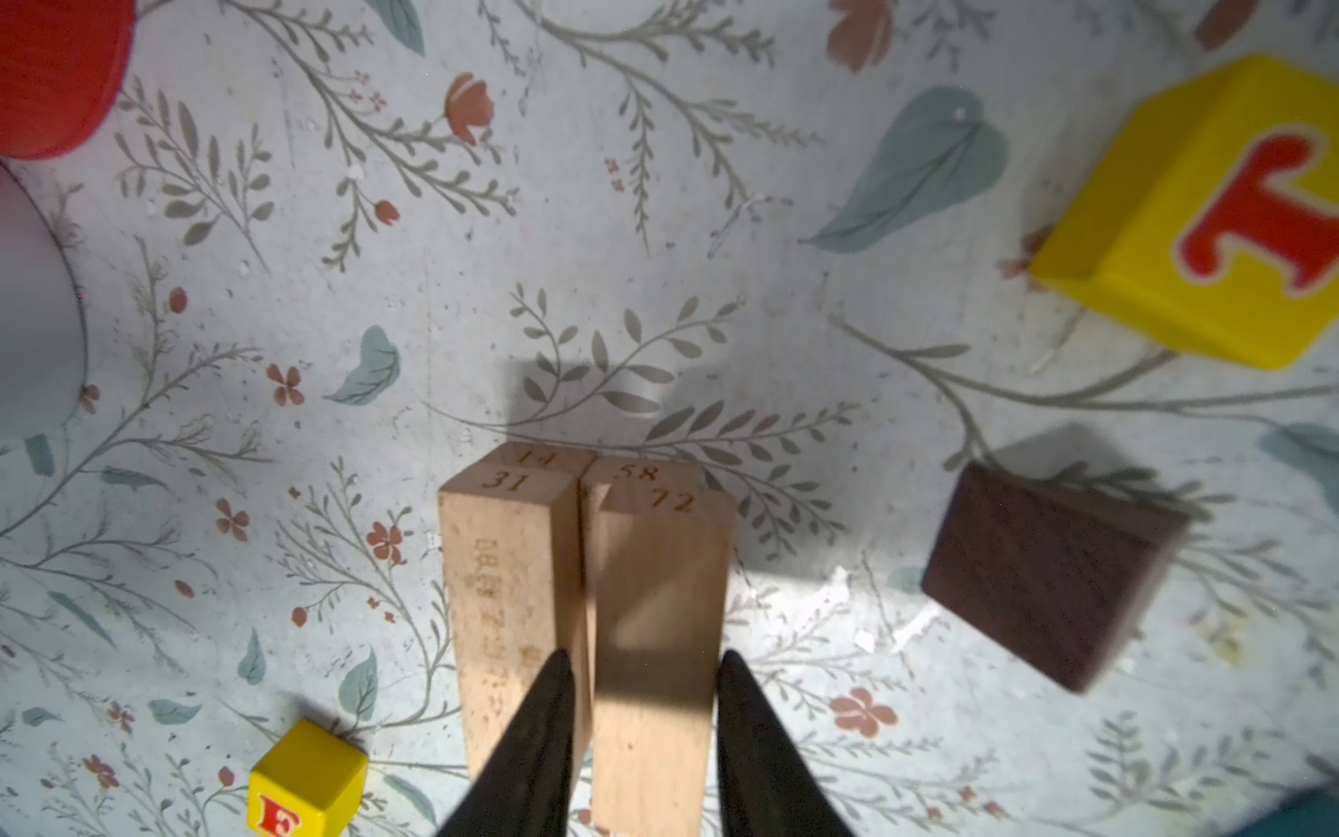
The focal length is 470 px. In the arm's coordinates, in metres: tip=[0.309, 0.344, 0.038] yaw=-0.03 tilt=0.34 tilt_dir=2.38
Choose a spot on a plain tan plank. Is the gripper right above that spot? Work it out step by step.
Plain tan plank: at (667, 530)
Where the gripper would land: (640, 678)
Error right in the picture ≈ 0.006 m
Error up in the picture ≈ 0.032 m
Picture right, in the arm's axes = (cos(yaw), sin(yaw)) = (cos(-0.03), sin(-0.03)) = (1.000, -0.030)
Picture up, in the arm's axes = (-sin(yaw), cos(yaw)) = (0.030, 1.000)
Move = error right * picture right + error up * picture up = 0.006 * (1.000, -0.030) + 0.032 * (0.030, 1.000) = (0.007, 0.032) m
Target = tip + move = (0.309, 0.344) + (0.007, 0.032) = (0.316, 0.376) m
Length of the move = sqrt(0.007^2 + 0.032^2) = 0.033 m
Lined up (within 0.02 m)? 0.033 >= 0.02, so no
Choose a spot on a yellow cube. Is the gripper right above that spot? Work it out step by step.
Yellow cube: at (1192, 242)
Where the gripper would land: (640, 678)
Error right in the picture ≈ 0.077 m
Error up in the picture ≈ 0.076 m
Picture right, in the arm's axes = (cos(yaw), sin(yaw)) = (cos(-0.03), sin(-0.03)) = (1.000, -0.030)
Picture up, in the arm's axes = (-sin(yaw), cos(yaw)) = (0.030, 1.000)
Move = error right * picture right + error up * picture up = 0.077 * (1.000, -0.030) + 0.076 * (0.030, 1.000) = (0.079, 0.074) m
Target = tip + move = (0.309, 0.344) + (0.079, 0.074) = (0.388, 0.418) m
Length of the move = sqrt(0.079^2 + 0.074^2) = 0.108 m
Lined up (within 0.02 m)? 0.108 >= 0.02, so no
